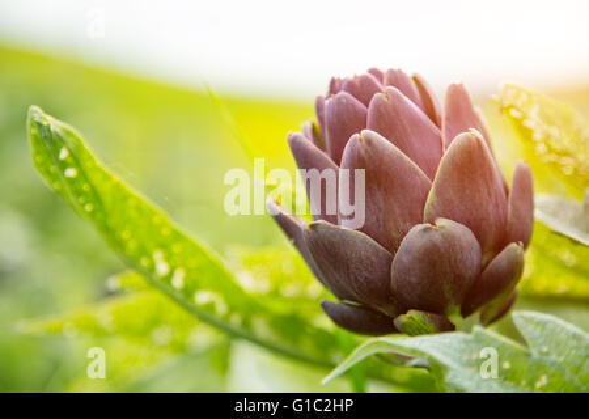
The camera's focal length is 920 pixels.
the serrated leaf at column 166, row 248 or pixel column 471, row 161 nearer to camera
pixel column 471, row 161
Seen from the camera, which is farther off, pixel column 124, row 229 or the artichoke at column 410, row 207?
pixel column 124, row 229
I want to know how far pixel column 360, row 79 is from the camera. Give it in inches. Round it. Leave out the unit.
13
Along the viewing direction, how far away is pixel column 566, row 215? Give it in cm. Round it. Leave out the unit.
36
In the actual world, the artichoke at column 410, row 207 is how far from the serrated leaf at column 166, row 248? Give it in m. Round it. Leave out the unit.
0.14
